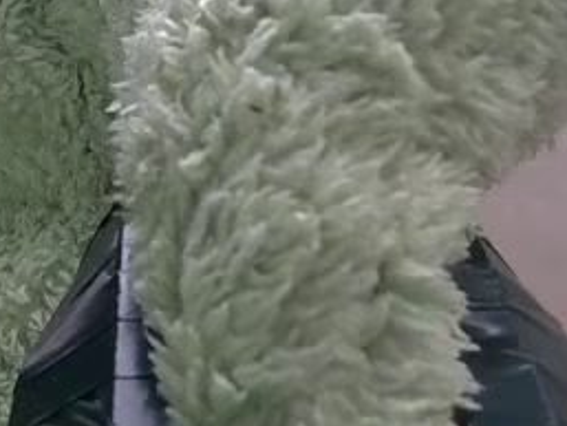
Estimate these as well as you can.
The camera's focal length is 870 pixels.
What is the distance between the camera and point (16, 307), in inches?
It's about 4.1 in away.
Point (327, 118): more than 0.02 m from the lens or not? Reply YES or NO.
YES
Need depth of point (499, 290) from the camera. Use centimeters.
The camera is 6.4 cm from point (499, 290).
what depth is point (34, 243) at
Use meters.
0.107 m from the camera.
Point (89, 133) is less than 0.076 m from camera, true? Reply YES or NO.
NO
